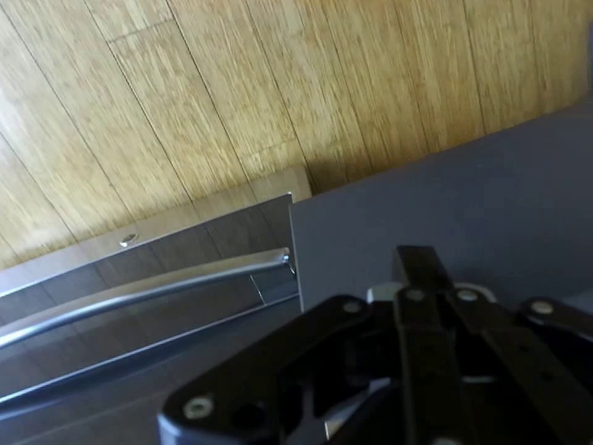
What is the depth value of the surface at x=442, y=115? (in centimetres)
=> 92.1 cm
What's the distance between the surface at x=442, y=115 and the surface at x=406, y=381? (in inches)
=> 36.2 in
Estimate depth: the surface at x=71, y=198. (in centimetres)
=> 94.9 cm
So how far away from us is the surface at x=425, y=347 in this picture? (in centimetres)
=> 9.4 cm
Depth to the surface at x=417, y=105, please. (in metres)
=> 0.911 m
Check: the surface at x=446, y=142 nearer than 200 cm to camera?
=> Yes
